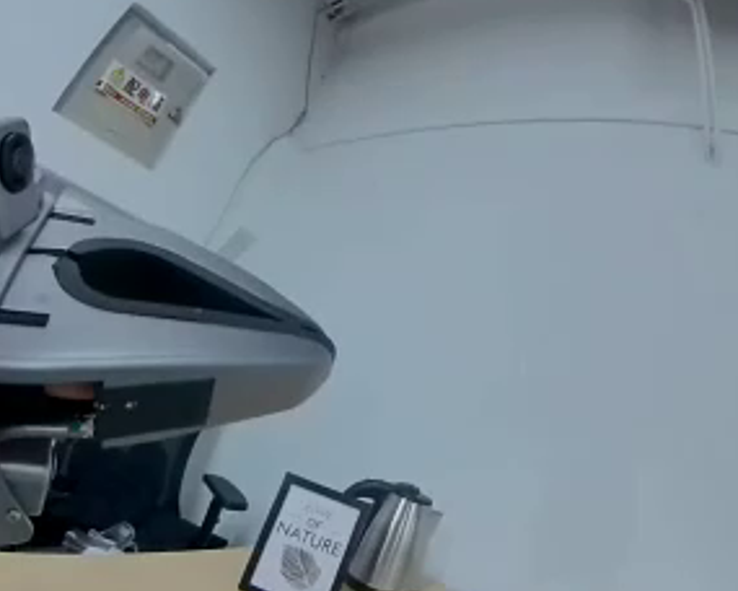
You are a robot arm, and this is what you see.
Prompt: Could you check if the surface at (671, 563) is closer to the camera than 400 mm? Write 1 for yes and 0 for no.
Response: 0

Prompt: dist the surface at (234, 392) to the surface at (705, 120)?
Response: Close to 130 cm.

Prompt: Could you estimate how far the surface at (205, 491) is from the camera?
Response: I'd estimate 118 cm.

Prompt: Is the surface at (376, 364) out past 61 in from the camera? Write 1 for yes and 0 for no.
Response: 0

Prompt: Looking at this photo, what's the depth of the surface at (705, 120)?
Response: The surface at (705, 120) sits about 86 cm away.

